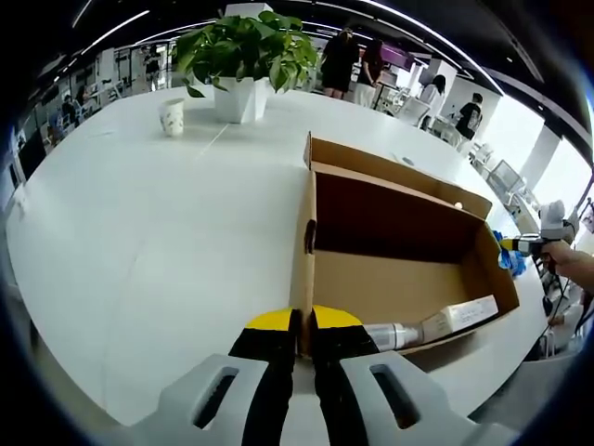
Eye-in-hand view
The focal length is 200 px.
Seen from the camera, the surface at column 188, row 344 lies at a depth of 0.134 m.
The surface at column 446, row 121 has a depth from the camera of 2.852 m.
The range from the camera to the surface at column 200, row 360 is 0.126 m.
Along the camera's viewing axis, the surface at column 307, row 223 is 0.145 m out.
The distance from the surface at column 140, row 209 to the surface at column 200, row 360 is 0.229 m.
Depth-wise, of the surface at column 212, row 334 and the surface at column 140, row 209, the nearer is the surface at column 212, row 334.
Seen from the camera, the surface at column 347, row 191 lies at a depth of 0.187 m.
